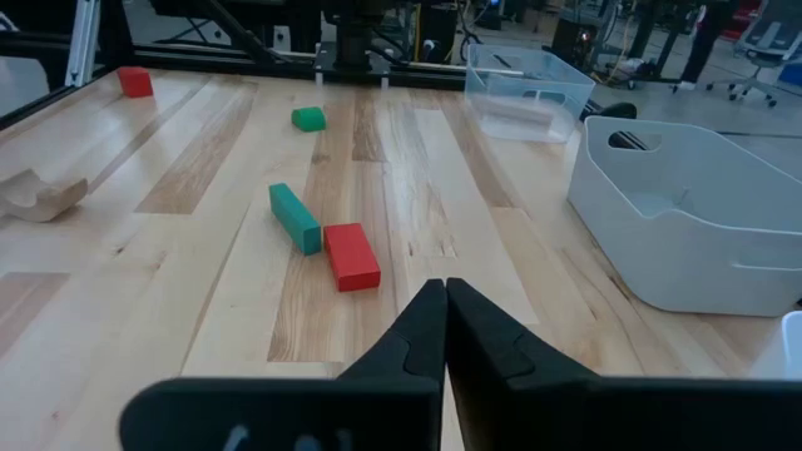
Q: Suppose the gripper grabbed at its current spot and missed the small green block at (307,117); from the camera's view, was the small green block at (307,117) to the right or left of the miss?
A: left
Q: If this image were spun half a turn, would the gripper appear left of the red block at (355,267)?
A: yes
